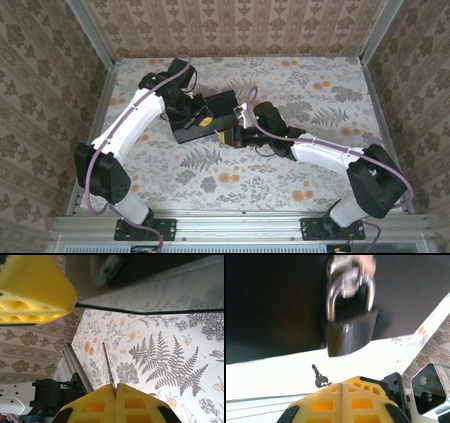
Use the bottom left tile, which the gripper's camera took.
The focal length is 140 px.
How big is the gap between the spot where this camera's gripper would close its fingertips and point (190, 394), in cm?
15.7

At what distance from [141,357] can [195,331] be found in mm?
111

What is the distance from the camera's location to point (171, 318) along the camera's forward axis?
0.806 feet

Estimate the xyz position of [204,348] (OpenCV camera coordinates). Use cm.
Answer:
(13.1, 1.4, 19.4)

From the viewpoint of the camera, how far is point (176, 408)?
0.206 m

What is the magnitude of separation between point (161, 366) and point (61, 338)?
0.534 metres

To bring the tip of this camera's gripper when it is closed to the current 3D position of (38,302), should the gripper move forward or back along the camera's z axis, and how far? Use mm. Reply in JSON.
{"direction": "back", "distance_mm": 26}

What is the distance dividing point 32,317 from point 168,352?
21.4 centimetres

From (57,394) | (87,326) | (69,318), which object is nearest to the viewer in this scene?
(57,394)

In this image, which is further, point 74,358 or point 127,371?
point 74,358

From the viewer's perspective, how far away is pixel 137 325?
30.9 cm

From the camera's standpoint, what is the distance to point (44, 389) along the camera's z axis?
34.8cm

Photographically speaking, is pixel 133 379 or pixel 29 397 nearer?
pixel 133 379

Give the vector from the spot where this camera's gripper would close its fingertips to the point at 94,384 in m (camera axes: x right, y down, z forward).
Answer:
(-0.054, 0.098, 0.302)

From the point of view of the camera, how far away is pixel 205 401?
0.179m

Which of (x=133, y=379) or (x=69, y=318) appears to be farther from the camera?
(x=69, y=318)

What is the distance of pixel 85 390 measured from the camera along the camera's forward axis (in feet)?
1.387

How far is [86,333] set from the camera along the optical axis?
508mm

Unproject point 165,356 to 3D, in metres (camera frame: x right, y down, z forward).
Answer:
(0.092, 0.031, 0.240)

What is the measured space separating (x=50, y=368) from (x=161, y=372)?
2.023 ft

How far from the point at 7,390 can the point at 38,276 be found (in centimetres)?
33.5

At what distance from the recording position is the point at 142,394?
0.074m

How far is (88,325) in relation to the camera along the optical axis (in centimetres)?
51.2

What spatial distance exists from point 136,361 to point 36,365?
55.9 cm

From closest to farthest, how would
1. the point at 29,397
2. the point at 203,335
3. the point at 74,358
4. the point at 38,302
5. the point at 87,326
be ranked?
the point at 38,302, the point at 203,335, the point at 29,397, the point at 87,326, the point at 74,358

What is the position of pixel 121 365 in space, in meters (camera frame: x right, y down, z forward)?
(0.021, 0.063, 0.323)

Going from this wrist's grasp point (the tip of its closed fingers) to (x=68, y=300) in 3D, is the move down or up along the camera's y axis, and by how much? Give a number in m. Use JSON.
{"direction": "up", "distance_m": 0.058}
